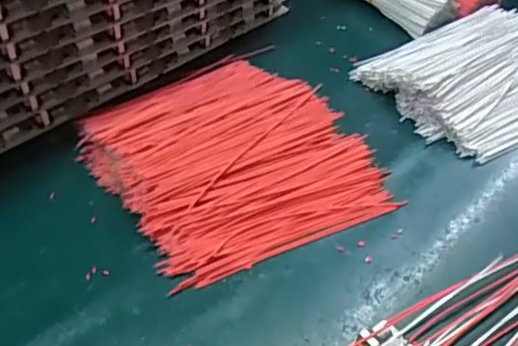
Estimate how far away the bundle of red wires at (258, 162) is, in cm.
38.6
